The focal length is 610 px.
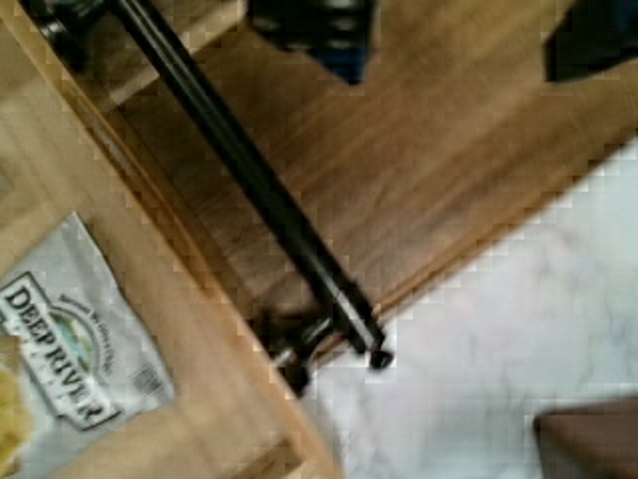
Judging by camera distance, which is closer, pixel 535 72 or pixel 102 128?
pixel 102 128

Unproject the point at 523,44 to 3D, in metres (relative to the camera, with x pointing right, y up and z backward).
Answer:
(0.140, 0.133, -0.418)

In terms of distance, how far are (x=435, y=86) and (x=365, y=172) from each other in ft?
0.249

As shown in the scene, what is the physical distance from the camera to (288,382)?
12.75 inches

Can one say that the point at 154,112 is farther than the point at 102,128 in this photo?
Yes

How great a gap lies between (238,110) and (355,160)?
8.7cm

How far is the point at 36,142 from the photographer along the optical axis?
0.401 m

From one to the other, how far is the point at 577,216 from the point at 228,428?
276 mm

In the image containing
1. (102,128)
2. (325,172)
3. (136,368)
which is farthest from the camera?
(325,172)

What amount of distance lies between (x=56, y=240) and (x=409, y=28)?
26.9 centimetres

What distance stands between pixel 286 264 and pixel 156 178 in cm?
10.3

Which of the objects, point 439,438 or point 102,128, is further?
point 439,438

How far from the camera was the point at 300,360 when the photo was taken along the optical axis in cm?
32.6

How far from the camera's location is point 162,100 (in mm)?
414

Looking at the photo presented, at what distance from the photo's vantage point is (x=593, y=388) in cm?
42.2

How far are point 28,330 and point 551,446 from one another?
1.072ft

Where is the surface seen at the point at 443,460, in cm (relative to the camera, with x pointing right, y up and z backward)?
(8.5, -15.1, -42.1)

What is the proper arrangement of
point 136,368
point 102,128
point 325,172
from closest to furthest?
point 102,128 → point 136,368 → point 325,172

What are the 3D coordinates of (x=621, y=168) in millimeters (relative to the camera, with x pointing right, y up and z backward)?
(212, 50, -427)

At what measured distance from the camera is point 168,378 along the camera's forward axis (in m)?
0.381

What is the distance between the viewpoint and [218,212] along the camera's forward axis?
414 mm

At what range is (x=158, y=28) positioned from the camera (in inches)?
13.67

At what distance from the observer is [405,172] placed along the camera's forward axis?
0.416 metres
